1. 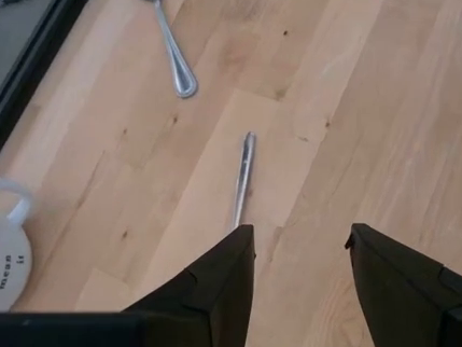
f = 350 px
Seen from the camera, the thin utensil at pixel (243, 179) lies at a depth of 29.3 cm.
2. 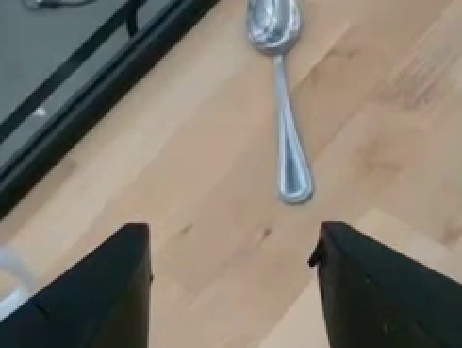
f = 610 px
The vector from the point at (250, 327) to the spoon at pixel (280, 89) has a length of 16.2 cm.
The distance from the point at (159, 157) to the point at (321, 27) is 14.8 cm.
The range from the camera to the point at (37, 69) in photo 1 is 38.8 cm.
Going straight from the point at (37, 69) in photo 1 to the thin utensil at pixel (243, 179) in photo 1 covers 25.7 cm.
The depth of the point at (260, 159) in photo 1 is 29.5 cm.
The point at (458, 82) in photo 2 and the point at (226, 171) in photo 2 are 15.1 cm apart.
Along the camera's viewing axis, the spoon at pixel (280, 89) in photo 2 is 41.4 cm out.
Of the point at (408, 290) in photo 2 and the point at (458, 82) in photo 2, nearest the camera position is the point at (408, 290) in photo 2.
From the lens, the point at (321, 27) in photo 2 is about 43.7 cm away.
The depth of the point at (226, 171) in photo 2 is 39.6 cm.
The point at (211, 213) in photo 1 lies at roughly 29.6 cm from the camera.
